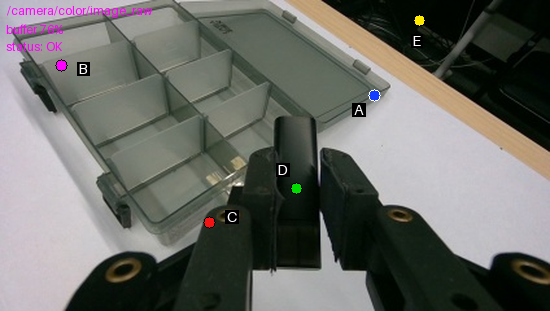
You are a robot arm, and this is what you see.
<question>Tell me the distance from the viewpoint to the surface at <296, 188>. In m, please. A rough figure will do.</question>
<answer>0.09</answer>
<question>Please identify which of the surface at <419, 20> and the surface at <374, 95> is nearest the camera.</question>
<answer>surface at <374, 95></answer>
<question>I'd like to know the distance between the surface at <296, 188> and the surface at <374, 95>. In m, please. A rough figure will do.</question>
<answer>0.23</answer>
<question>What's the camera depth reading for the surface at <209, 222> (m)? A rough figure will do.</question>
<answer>0.07</answer>
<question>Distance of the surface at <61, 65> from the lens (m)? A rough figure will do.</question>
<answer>0.20</answer>
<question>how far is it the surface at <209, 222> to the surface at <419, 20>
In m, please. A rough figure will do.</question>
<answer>1.85</answer>
